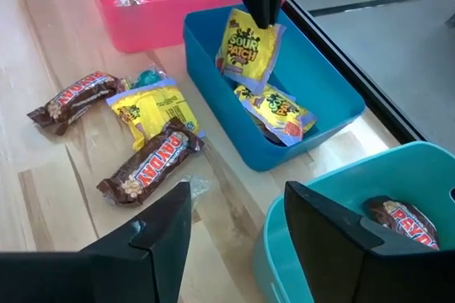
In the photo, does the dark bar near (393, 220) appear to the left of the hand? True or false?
False.

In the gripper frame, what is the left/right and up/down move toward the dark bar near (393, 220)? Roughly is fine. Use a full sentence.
In the gripper's own frame, pointing the fingers straight at the dark bar near (393, 220) calls for a shift of 16 centimeters right and 10 centimeters down.

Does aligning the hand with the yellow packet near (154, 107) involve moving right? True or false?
False.

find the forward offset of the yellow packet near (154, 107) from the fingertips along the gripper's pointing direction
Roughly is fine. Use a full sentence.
The approach-axis offset between the TCP and the yellow packet near (154, 107) is 19 centimeters.

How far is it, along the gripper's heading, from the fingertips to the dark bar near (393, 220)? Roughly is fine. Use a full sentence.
Projected onto the approach axis, the distance from the fingertips to the dark bar near (393, 220) comes to 12 centimeters.

